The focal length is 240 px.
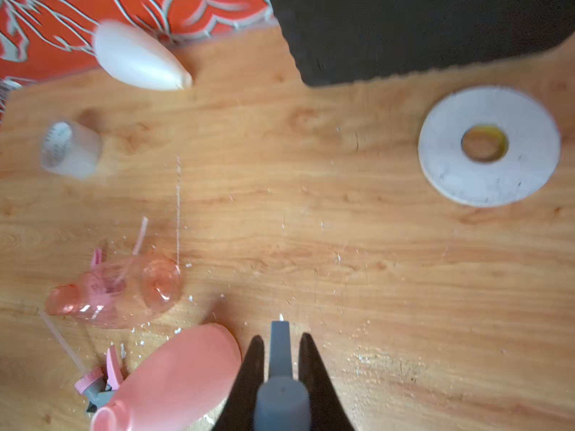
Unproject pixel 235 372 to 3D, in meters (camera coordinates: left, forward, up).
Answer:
(0.063, 0.289, -0.174)

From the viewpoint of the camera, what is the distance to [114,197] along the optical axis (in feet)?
1.359

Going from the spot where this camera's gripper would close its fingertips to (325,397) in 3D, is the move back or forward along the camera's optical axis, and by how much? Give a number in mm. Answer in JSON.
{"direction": "back", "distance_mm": 30}

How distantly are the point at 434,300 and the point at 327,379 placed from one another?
9.39 inches

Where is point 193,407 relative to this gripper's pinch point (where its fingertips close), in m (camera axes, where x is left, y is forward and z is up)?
(0.089, 0.137, -0.123)

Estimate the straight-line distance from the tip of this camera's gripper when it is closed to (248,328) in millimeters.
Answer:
236

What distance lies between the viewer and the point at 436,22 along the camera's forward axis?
0.212m

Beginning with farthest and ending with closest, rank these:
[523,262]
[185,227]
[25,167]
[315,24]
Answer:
1. [25,167]
2. [185,227]
3. [523,262]
4. [315,24]

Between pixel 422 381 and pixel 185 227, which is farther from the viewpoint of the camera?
pixel 185 227

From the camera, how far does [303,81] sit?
1.053ft

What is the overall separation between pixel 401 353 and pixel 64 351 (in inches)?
20.01

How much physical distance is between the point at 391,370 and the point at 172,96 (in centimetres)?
49.1

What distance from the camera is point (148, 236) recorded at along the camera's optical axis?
14.95 inches

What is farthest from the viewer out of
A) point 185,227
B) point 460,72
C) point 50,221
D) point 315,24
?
point 50,221

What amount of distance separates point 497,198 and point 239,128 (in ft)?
1.079

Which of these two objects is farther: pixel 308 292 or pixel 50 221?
pixel 50 221

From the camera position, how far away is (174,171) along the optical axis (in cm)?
38.6

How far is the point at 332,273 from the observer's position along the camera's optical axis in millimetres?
293

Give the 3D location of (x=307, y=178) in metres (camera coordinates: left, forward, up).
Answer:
(-0.025, 0.321, 0.047)

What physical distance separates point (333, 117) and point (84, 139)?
1.415 feet

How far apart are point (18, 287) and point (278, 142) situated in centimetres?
55.6

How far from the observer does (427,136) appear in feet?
0.912

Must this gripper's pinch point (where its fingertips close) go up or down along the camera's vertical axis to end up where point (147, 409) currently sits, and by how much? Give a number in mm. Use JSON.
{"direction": "down", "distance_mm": 98}

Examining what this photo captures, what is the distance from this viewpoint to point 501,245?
251 millimetres

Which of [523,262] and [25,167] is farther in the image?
[25,167]

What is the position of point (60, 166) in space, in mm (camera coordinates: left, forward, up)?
(392, 405, 78)

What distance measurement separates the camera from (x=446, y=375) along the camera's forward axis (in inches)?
9.75
